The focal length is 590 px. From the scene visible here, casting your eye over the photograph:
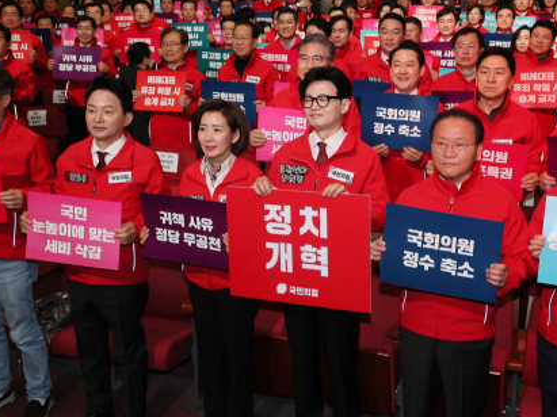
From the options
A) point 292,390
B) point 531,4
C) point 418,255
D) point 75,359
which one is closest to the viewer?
point 418,255

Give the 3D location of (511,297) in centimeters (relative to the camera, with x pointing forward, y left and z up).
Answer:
(306, -124, -47)

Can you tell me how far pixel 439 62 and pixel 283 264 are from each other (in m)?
4.50

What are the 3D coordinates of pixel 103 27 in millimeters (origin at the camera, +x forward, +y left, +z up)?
(9451, 2735, 2852)

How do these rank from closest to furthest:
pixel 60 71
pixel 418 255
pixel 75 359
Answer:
1. pixel 418 255
2. pixel 75 359
3. pixel 60 71

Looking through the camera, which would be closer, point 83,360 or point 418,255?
point 418,255

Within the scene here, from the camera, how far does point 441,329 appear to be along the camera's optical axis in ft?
8.03

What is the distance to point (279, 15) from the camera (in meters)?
6.56

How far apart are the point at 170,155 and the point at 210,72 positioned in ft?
8.93

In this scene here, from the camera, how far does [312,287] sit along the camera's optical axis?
2.64 meters

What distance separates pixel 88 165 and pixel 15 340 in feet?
3.70

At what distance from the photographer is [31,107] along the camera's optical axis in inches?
294

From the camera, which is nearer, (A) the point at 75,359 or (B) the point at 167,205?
(B) the point at 167,205

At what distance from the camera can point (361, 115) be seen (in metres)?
3.98

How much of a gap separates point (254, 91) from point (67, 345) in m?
2.47

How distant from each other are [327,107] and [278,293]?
2.94 feet

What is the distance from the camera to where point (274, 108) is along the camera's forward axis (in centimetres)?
415

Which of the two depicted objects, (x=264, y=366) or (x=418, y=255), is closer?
(x=418, y=255)

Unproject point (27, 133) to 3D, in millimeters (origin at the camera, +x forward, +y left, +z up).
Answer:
(3440, 1402, 426)

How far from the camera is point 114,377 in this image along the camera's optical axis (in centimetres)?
402

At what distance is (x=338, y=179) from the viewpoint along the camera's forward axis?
2750mm

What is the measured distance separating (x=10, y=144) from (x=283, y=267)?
1.76 meters

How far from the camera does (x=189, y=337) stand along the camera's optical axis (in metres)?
3.76
